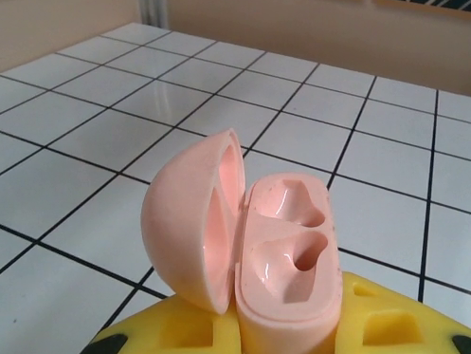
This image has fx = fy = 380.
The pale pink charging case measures four centimetres across.
